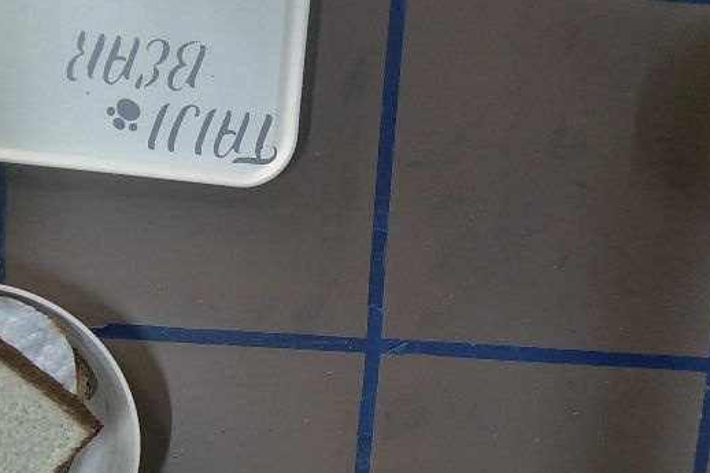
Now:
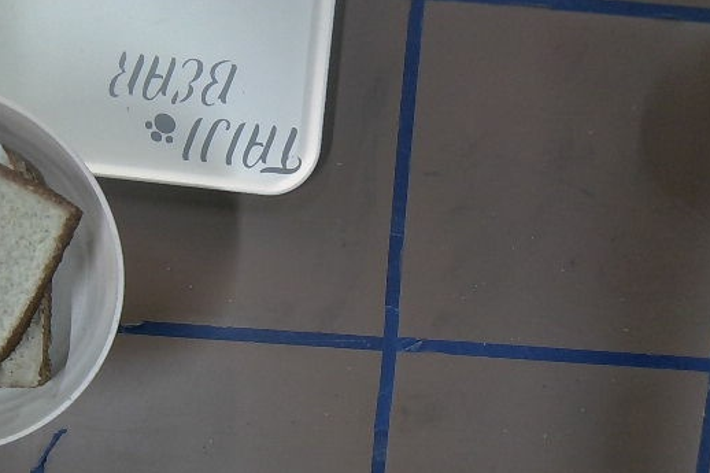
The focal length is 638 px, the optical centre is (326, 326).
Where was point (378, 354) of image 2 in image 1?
[361, 356]
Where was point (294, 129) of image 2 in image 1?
[268, 116]
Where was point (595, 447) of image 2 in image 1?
[588, 452]
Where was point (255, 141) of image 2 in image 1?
[227, 129]
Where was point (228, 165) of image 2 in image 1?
[197, 155]
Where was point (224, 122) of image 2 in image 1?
[192, 109]
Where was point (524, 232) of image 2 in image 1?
[514, 226]
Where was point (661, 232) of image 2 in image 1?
[657, 226]
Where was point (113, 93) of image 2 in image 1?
[70, 77]
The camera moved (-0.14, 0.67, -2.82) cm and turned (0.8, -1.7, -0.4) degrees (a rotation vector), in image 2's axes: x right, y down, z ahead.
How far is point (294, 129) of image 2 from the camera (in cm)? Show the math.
In image 1: (268, 116)
Lens distortion: small
Without the rotation = (268, 116) rotated by (-0.8, 1.7, 0.4) degrees = (289, 126)
Parallax in x = 289 - 294 = -5 px, too small to triangulate
Depth by eye ≈ 43.4 cm
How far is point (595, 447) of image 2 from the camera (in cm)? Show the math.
In image 1: (588, 452)
Lens distortion: small
Without the rotation = (588, 452) rotated by (-0.8, 1.7, 0.4) degrees = (610, 465)
Parallax in y = 465 - 447 = 18 px
Pixels from centre = 465 - 326 = 139 px
Depth = (focal length × move down - pixels from centre × move ahead) / parallax = (638 × 0.67 - 139 × (-2.82)) / 18 = (427.46 - (-391.98)) / 18 = 819.44 / 18 = 45.5 cm
